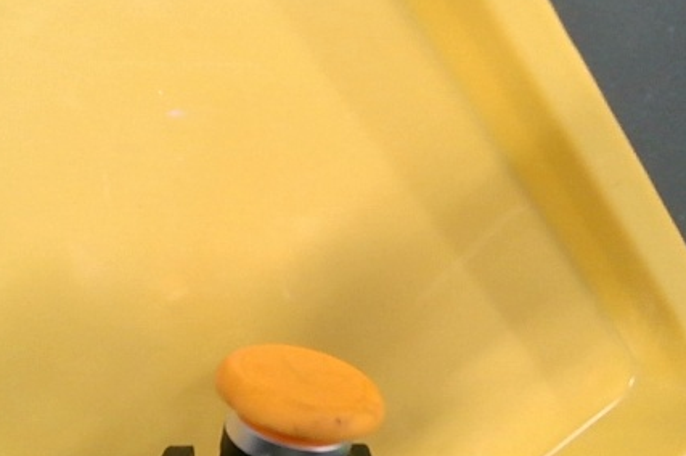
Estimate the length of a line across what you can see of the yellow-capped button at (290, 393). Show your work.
True size: about 4.0 cm
Edge pixels: (215, 375), (384, 417)
Apparent size = sqrt((384 - 215)^2 + (417 - 375)^2) = 174 px
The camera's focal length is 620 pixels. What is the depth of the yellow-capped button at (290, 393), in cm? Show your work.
Distance from the camera = focal length * true size / apparent size = 620 * 4.0 / 174 = 14.3 cm
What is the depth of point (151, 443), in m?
0.205
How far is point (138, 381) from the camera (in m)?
0.199
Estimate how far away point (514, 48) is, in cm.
16.9
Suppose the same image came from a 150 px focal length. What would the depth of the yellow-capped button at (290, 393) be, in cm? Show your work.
Distance from the camera = focal length * true size / apparent size = 150 * 4.0 / 174 = 3.4 cm
